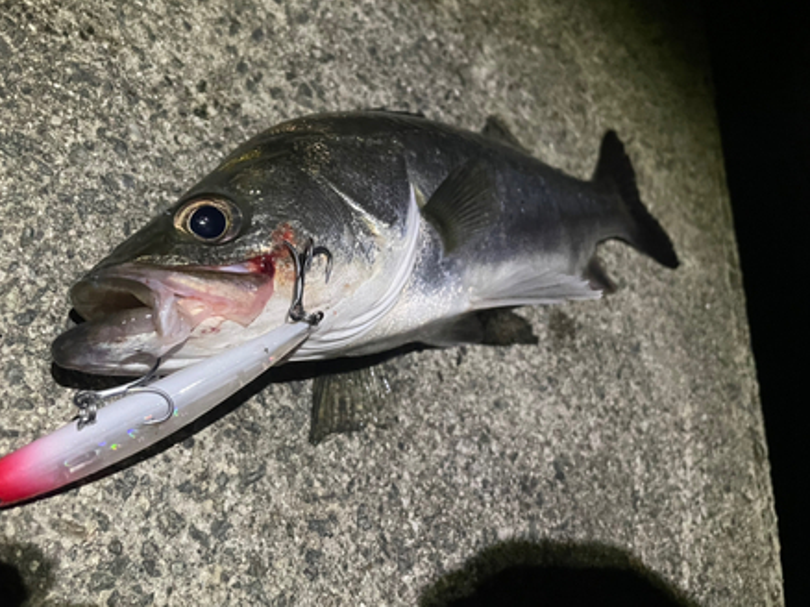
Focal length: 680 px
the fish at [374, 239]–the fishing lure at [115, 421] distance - 101 mm
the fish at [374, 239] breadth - 84 mm
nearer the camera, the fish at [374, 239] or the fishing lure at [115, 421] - The fishing lure
